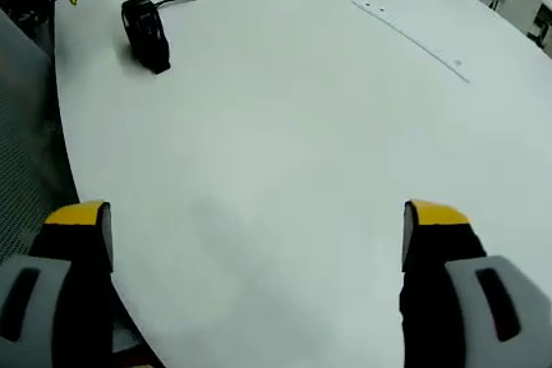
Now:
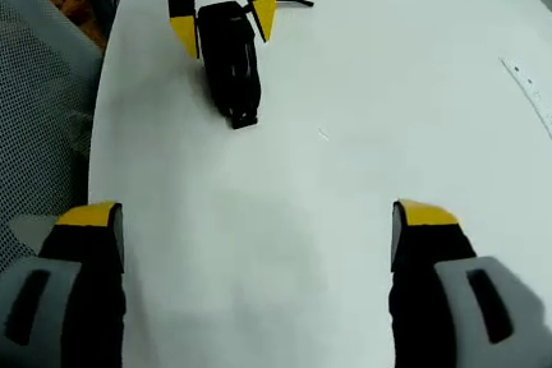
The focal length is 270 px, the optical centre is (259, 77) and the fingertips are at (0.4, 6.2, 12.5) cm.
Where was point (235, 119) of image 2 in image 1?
[155, 69]
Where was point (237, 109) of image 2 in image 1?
[156, 60]
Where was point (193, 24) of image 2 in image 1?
[120, 15]
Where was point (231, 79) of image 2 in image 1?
[148, 38]
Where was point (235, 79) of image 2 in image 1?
[151, 38]
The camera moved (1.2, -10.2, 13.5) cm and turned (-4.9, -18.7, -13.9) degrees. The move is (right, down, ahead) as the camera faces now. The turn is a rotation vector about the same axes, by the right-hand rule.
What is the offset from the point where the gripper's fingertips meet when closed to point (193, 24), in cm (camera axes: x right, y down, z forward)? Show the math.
In image 1: (120, 15)
Lens distortion: too large to triangulate
Estimated depth: about 21.5 cm
Right of the camera: about -5.4 cm
Down from the camera: about -4.3 cm
Offset = (right, down, depth) - fingertips = (-5.4, -4.3, 21.5) - (0.4, 6.2, 12.5) = (-5.8, -10.5, 9.0) cm
Would closing now pinch that exact spot? no
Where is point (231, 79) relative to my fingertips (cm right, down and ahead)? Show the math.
In image 1: (148, 38)
Lens distortion: too large to triangulate
Estimated depth: about 22.0 cm
Right of the camera = (x - centre x) * depth / focal length = (231 - 259) * 22.0 / 270 = -2.3 cm
Down from the camera = (y - centre y) * depth / focal length = (79 - 77) * 22.0 / 270 = 0.2 cm
Offset = (right, down, depth) - fingertips = (-2.3, 0.2, 22.0) - (0.4, 6.2, 12.5) = (-2.7, -6.0, 9.5) cm
Would closing now pinch that exact spot? no
